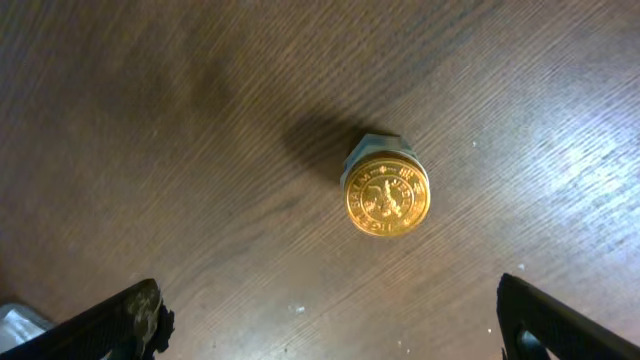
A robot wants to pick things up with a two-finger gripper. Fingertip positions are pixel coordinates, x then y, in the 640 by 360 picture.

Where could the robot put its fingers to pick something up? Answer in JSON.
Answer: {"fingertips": [[326, 187], [440, 165]]}

